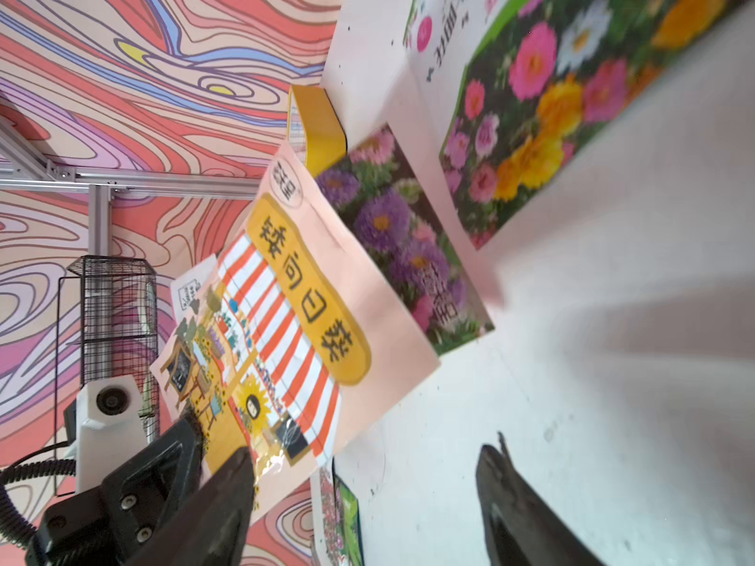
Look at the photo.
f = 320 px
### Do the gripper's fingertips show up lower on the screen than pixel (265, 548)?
no

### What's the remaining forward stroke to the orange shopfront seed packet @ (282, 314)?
about 61 mm

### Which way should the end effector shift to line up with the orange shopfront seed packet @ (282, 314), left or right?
left

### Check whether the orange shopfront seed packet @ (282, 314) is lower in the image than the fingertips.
no

